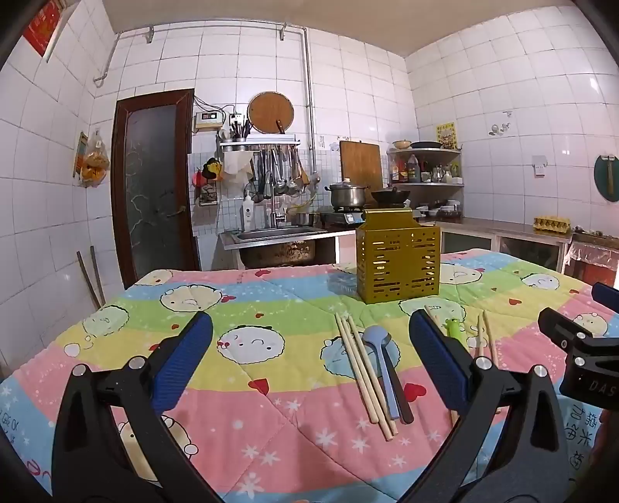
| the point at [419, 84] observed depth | 2.04 metres |
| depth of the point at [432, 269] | 0.40 metres |
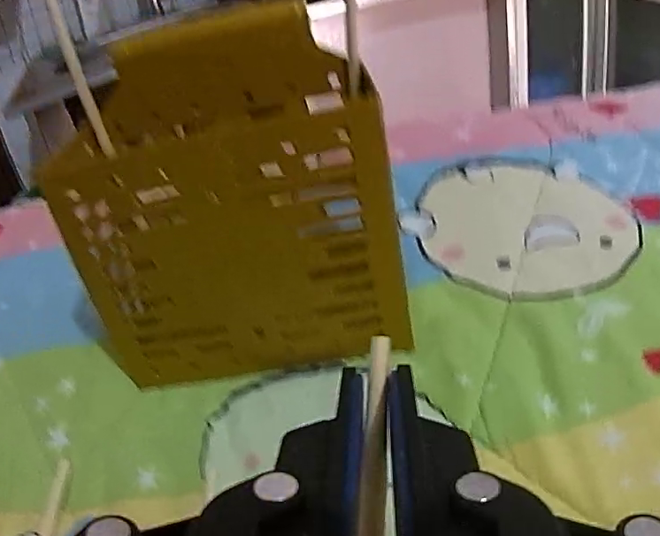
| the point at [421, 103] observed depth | 1.36 metres |
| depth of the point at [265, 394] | 0.26 metres |
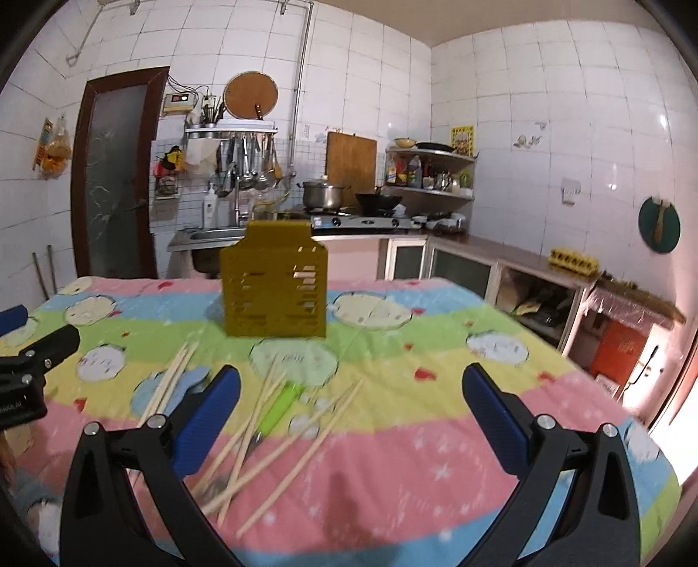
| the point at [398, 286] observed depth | 0.60 metres |
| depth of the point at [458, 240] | 1.61 metres |
